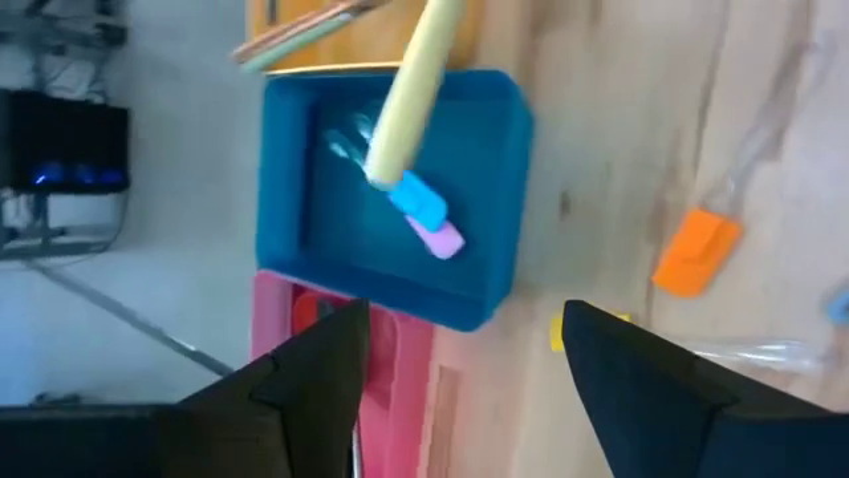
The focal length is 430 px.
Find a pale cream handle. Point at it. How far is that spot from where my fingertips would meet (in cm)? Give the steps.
Where the fingertips would meet: pixel (468, 318), depth ~ 11.0 cm
Pale cream handle: pixel (405, 114), depth ~ 18.3 cm
Ahead = object depth - fingertip depth = 18.3 - 11.0 = 7.3 cm
Right of the fingertips ~ -2.0 cm
Down from the fingertips ~ -7.4 cm
Total distance = sqrt(ahead**2 + right**2 + down**2) = sqrt(7.3**2 + (-2.0)**2 + (-7.4)**2) = 10.6 cm
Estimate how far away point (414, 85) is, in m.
0.176
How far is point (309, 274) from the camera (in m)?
0.415
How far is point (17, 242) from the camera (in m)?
2.422
